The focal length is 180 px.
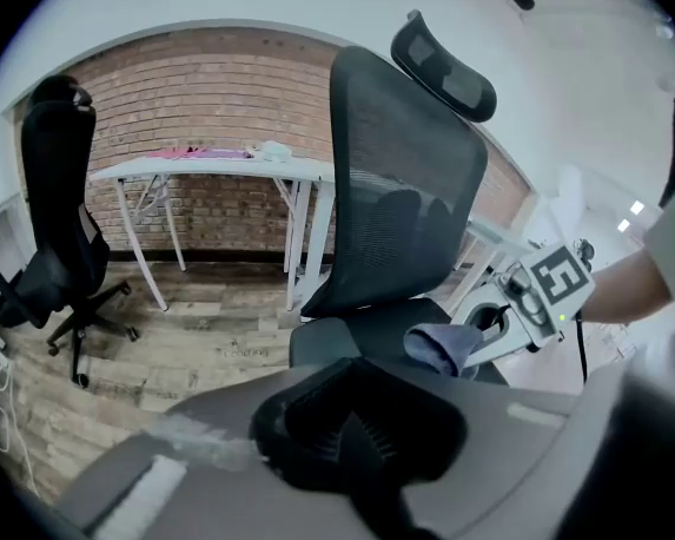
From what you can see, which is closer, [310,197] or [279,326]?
[279,326]

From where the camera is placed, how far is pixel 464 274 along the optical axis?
6.493 ft

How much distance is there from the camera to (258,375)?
67.3 cm

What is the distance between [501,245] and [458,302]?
408 millimetres

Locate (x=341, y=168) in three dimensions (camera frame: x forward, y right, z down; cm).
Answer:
(25.8, 0.4, -16.2)

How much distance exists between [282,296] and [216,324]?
16.03 inches

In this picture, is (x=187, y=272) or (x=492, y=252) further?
(x=187, y=272)

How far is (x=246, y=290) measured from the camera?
40.61 inches

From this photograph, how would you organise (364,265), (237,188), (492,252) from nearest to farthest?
(364,265) → (492,252) → (237,188)

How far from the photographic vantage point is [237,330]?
0.812 metres

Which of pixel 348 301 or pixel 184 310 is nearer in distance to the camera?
pixel 348 301

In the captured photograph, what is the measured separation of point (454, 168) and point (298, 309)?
3.191ft

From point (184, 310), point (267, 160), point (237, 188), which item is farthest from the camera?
point (237, 188)

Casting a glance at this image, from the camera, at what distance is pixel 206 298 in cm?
89.9

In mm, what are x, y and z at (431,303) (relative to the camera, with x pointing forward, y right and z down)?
(581, 337, 121)

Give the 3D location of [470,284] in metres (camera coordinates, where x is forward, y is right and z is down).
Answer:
(0.828, 0.731, 0.081)

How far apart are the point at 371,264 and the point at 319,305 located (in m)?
0.138

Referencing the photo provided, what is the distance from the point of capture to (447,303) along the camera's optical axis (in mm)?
965

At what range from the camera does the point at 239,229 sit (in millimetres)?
1087

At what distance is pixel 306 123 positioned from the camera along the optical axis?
2.666ft

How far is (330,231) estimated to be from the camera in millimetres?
1258

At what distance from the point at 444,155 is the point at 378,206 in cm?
22.2

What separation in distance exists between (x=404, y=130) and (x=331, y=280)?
31.7 centimetres
